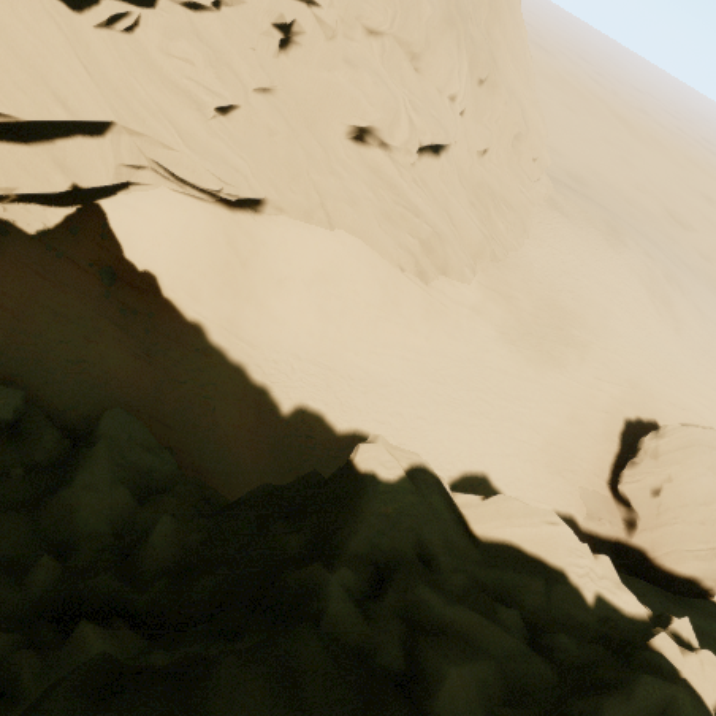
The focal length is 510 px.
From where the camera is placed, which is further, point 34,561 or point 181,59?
point 181,59

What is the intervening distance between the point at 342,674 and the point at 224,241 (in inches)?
774

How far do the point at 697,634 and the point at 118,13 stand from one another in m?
26.8

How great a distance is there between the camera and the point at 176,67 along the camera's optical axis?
64.6 ft

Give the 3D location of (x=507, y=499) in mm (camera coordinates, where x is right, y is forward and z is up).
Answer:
(3027, 10286, -2922)

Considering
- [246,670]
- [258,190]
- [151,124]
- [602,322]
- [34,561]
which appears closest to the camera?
[246,670]

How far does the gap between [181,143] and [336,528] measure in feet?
55.7

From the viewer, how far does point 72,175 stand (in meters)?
17.8

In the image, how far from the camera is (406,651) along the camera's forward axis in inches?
271

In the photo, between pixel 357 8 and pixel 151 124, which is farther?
pixel 357 8

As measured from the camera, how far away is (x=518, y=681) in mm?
6872

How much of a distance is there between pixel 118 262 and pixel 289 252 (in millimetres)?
7704

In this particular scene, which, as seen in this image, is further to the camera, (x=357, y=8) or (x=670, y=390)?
(x=670, y=390)

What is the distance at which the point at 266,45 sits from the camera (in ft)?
70.0

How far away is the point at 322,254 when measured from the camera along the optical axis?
983 inches

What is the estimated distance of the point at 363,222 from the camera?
84.5 feet

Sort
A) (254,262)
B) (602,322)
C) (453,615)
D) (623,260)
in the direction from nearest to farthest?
(453,615)
(254,262)
(602,322)
(623,260)

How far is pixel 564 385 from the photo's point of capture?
1224 inches

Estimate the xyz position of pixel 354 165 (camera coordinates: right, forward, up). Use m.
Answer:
(-0.27, 25.70, 9.31)

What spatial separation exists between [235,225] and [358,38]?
31.7 feet

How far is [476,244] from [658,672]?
27642 millimetres

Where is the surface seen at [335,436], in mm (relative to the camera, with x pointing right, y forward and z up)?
(-1101, 22971, -3661)

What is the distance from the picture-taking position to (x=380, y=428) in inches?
962
